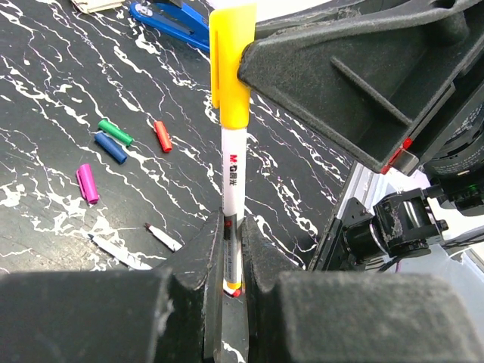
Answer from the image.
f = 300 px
Q1. If the green cap seen at (104,125) is the target, is a leftward correction in the camera view the wrong move?
A1. no

Q2. Which side edge of the image, left or right, would the blue cap seen at (108,144) reach if pushed sideways along the longest route out?
A2. right

Q3. Which way should I push the yellow-capped pen seen at (232,24) to get it closer to the purple cap seen at (89,194): left or right, from the camera's view?
A3. left

Q4. If the yellow-capped pen seen at (232,24) were perfectly sharp in this shot, would any blur on the red cap seen at (163,138) come from it being in front of the focus or behind the focus?
A4. behind the focus

Q5. If the yellow-capped pen seen at (232,24) rolls and bumps the purple cap seen at (89,194), does the purple cap seen at (89,194) get pushed left or right as the camera sees it?
A5. left

